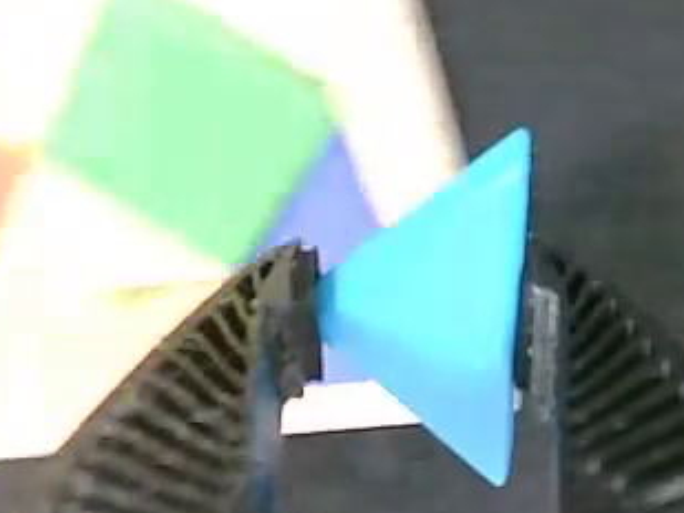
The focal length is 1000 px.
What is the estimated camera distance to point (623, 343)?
110mm

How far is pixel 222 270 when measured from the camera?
167 millimetres

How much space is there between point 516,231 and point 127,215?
0.074 metres

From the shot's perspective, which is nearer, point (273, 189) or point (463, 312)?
point (463, 312)

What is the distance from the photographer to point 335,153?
0.496ft

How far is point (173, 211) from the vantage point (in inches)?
6.42

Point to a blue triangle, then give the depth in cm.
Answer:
(437, 315), 12.2 cm

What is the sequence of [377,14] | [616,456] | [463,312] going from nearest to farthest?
[616,456], [463,312], [377,14]

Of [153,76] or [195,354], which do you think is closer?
[195,354]

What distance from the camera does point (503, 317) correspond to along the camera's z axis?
0.118 m

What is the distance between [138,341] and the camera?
180mm

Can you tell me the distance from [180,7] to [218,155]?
23 mm

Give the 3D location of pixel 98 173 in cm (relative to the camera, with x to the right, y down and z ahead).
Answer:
(-3.8, -1.3, 16.3)

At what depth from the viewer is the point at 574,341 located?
0.368 feet

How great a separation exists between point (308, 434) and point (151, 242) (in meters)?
0.050

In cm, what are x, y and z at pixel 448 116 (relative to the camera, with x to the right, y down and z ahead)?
(1.6, -2.1, 15.0)

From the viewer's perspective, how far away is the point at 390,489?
198mm

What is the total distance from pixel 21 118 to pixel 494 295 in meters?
0.084
